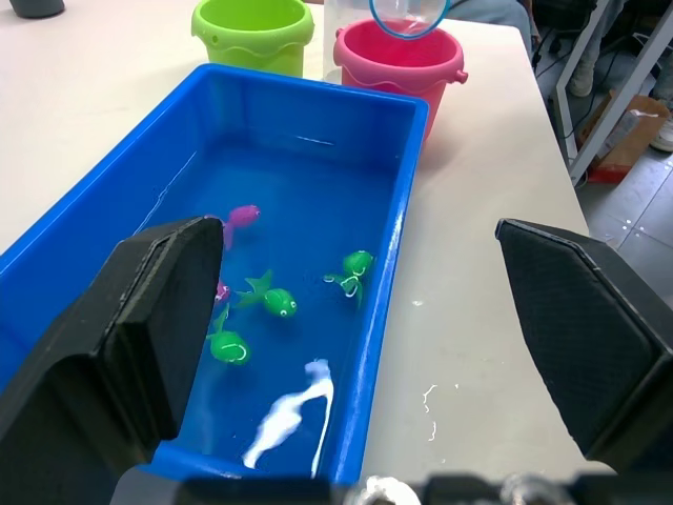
Determine whether the spot at pixel column 190, row 337 is located at a distance greater than 6 in from the camera. Answer yes or no. no
Depth reading at the spot at pixel column 167, row 177? around 12.7 in
How far away from the viewer does the spot at pixel column 399, row 428 sit? around 9.1 in
The spot at pixel column 399, row 428 and the spot at pixel column 325, row 83: distance? around 10.5 in
Say how far the spot at pixel column 241, row 98 is from the spot at pixel column 167, row 177. around 3.8 in
Of the spot at pixel column 323, row 279 and the spot at pixel column 446, row 39, which sits deeper in the scene? the spot at pixel column 446, row 39
